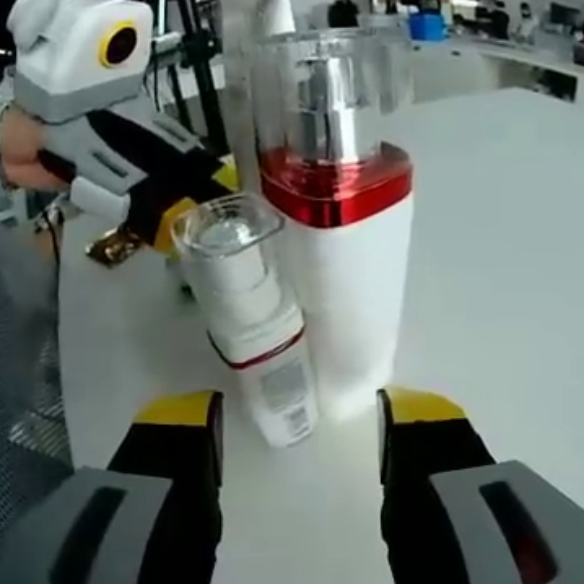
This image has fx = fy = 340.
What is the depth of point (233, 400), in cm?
17.1
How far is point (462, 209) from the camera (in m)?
0.301
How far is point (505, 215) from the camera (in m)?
0.285
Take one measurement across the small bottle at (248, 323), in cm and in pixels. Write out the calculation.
Actual size ~ 2.7 cm
Endpoints: (210, 335), (298, 308)
Apparent size = sqrt((298 - 210)**2 + (335 - 308)**2) = 92 px
